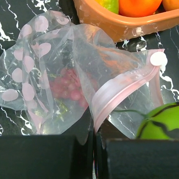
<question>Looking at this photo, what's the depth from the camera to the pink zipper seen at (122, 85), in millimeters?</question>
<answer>112 mm</answer>
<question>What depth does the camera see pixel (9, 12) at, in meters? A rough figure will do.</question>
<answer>0.34 m</answer>
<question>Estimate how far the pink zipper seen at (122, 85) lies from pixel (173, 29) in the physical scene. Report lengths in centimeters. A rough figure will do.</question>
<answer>35 cm</answer>
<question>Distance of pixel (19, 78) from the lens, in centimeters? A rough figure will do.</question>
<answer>31 cm</answer>
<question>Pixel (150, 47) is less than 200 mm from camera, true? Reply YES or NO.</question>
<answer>NO</answer>
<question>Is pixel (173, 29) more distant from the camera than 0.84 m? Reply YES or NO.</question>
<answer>NO</answer>
